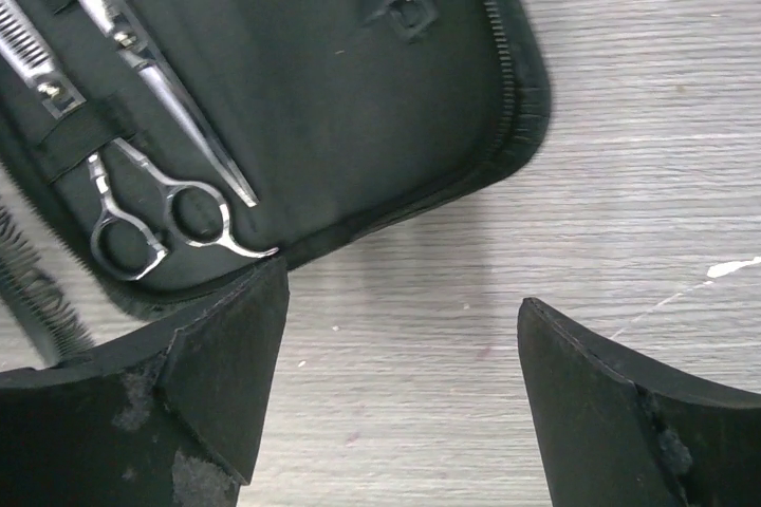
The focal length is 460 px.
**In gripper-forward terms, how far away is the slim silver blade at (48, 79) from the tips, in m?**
0.073 m.

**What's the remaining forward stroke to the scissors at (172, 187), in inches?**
1.9 in.

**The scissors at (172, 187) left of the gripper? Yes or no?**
Yes.

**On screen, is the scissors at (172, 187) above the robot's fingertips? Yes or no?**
Yes.

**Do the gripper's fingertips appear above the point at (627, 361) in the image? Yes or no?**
Yes.

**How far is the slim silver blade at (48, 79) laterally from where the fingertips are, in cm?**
Left: 12.9 cm.

